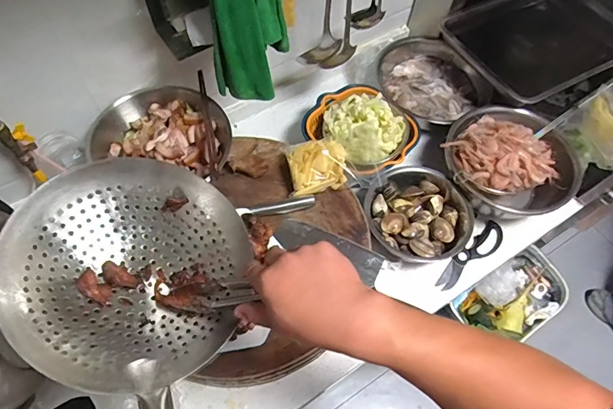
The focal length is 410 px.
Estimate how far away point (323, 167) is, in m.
0.746
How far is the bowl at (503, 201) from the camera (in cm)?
80.9
